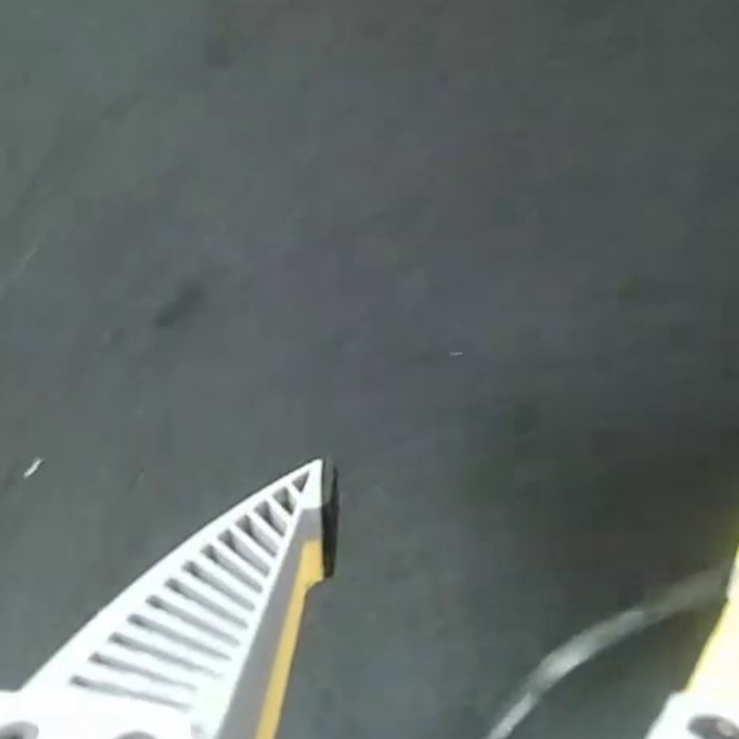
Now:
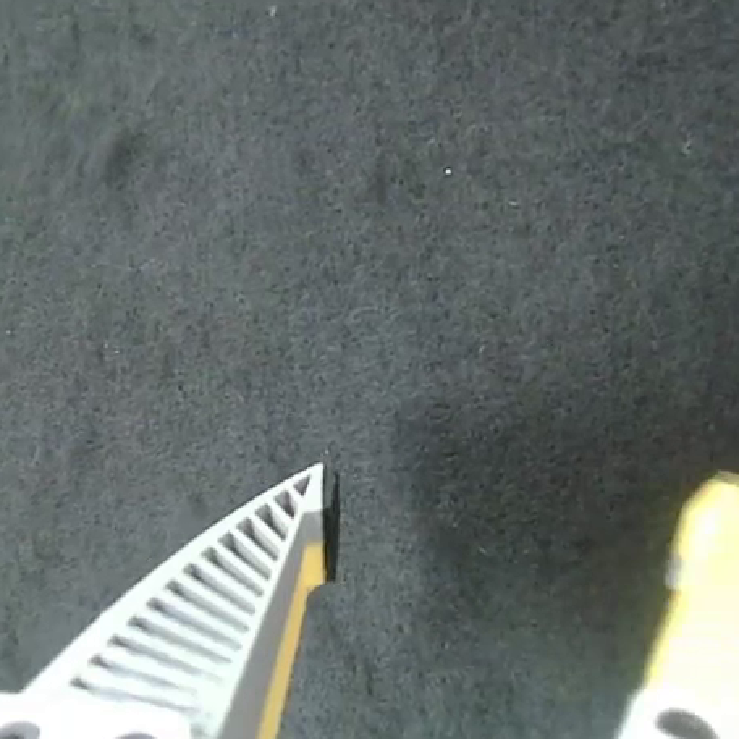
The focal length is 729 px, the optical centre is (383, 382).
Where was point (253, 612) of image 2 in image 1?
on the gripper
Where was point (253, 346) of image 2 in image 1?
hidden
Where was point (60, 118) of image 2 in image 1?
[113, 274]
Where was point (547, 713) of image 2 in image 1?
out of view
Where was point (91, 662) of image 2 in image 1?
on the gripper
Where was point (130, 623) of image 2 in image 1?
on the gripper
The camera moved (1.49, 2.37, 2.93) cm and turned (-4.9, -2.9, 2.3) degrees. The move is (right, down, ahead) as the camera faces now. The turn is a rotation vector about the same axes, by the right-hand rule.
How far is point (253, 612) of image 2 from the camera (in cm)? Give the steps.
Same point in image 1: it moves with the camera, so can't triangulate
Estimated depth ~ 9.1 cm
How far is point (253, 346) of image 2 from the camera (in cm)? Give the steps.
Same point in image 1: hidden, so can't triangulate
Estimated depth ~ 17.9 cm
